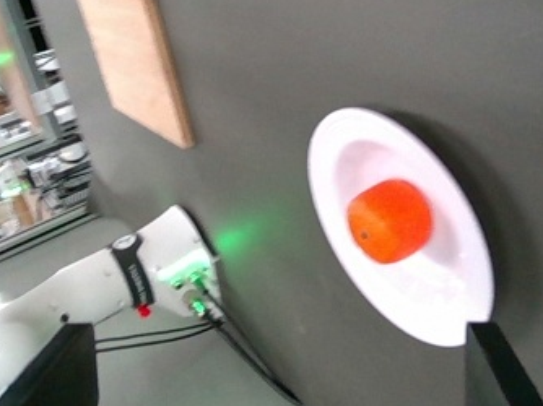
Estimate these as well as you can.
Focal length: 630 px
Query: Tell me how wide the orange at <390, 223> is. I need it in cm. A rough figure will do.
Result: Probably around 7cm.
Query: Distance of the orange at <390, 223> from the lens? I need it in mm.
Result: 506mm from the camera.
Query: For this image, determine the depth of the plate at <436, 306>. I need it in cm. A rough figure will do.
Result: Close to 54cm.
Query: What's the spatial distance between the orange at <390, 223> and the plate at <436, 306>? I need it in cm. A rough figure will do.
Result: They're about 9cm apart.
